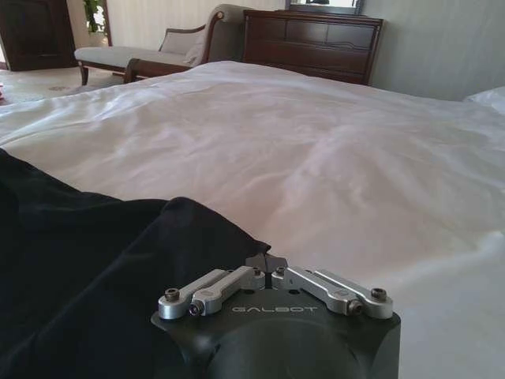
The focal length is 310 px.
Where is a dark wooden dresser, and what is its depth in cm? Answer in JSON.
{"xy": [330, 46], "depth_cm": 250.4}
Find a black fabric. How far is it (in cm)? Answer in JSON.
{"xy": [90, 260], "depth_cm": 27.3}
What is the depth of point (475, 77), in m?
2.561
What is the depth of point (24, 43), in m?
3.903
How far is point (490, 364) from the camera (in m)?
0.211
